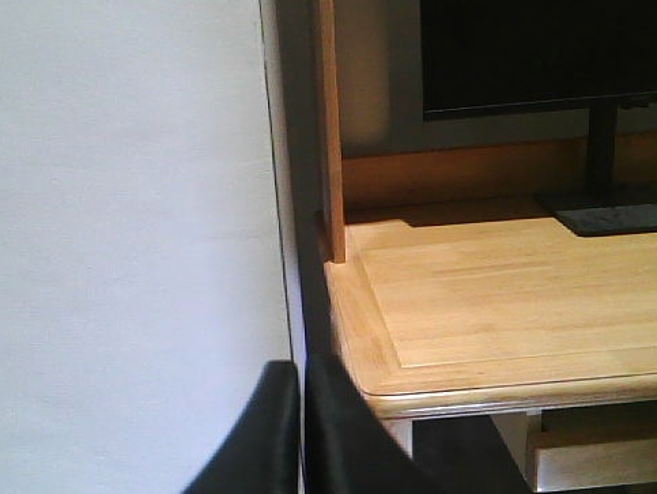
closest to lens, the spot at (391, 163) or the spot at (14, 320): the spot at (14, 320)
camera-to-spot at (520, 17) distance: 81.4 cm
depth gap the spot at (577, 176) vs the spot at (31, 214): 25.9 cm
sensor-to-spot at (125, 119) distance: 74.3 cm
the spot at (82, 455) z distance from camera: 89.3 cm
